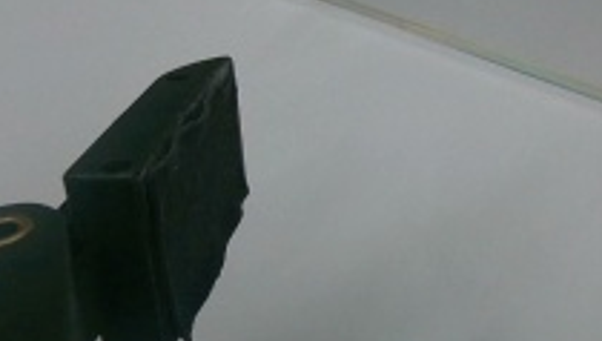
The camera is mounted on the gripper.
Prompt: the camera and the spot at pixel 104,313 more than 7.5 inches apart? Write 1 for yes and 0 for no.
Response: 0

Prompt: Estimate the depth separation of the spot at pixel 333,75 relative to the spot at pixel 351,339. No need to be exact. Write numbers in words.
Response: Two inches

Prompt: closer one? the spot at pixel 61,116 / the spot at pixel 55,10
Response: The spot at pixel 61,116

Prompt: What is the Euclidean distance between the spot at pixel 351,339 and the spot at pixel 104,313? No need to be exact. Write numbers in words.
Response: Three inches

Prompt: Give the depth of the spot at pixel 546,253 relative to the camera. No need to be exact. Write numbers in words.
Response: Seven inches

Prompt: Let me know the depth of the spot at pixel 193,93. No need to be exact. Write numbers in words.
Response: Four inches

